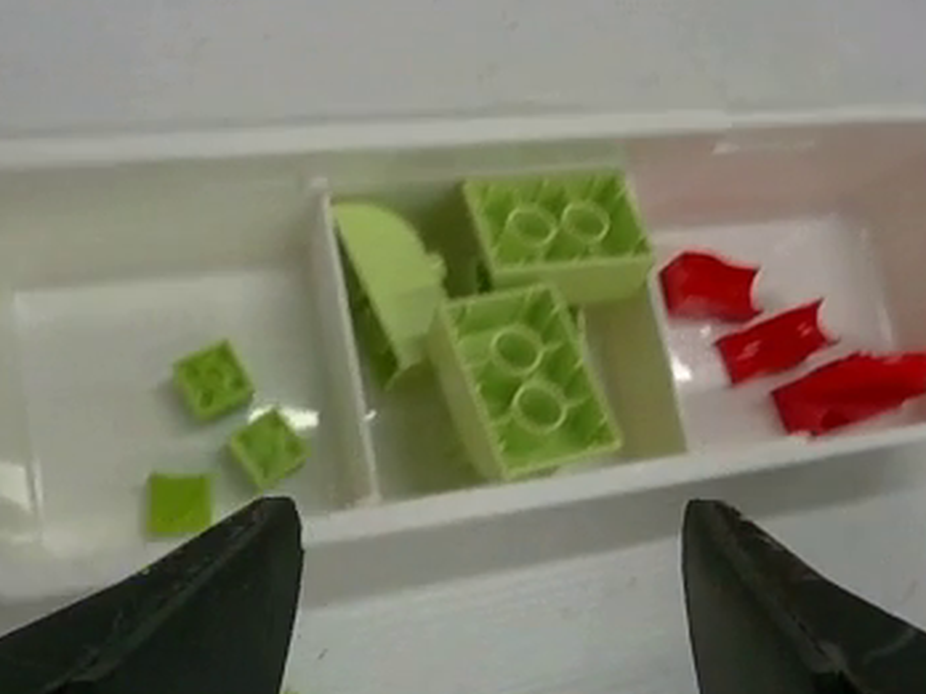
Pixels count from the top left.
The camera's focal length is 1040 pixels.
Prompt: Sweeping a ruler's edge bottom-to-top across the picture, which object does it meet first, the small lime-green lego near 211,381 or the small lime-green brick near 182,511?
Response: the small lime-green brick

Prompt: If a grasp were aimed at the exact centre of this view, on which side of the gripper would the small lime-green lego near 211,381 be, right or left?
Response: left

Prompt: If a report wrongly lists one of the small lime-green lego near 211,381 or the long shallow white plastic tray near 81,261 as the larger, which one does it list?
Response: the small lime-green lego

